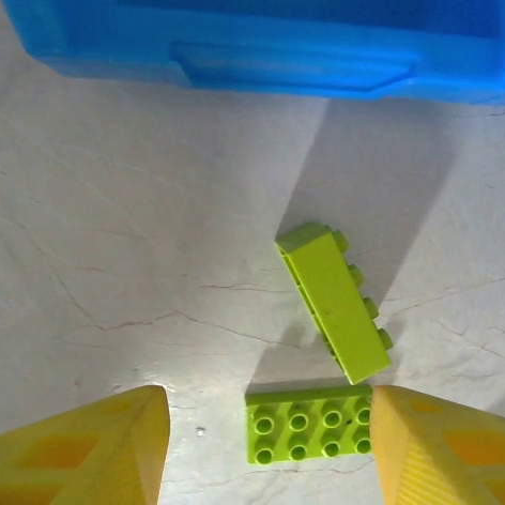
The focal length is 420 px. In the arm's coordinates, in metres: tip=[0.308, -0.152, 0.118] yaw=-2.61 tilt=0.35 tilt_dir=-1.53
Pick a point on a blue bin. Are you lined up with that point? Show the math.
Blue bin: pixel (293, 56)
Where the gripper would land: (229, 296)
Error right in the picture ≈ 0.016 m
Error up in the picture ≈ 0.087 m
Picture right, in the arm's axes = (cos(yaw), sin(yaw)) = (cos(-2.61), sin(-2.61)) = (-0.862, -0.507)
Picture up, in the arm's axes = (-sin(yaw), cos(yaw)) = (0.507, -0.862)
Move = error right × picture right + error up × picture up = 0.016 × (-0.862, -0.507) + 0.087 × (0.507, -0.862) = (0.030, -0.083) m
Target = tip + move = (0.308, -0.152) + (0.030, -0.083) = (0.338, -0.235) m
Distance to move = √(0.030² + (-0.083)²) = 0.088 m
Lined up (within 0.02 m)? 0.088 ≥ 0.02, so no
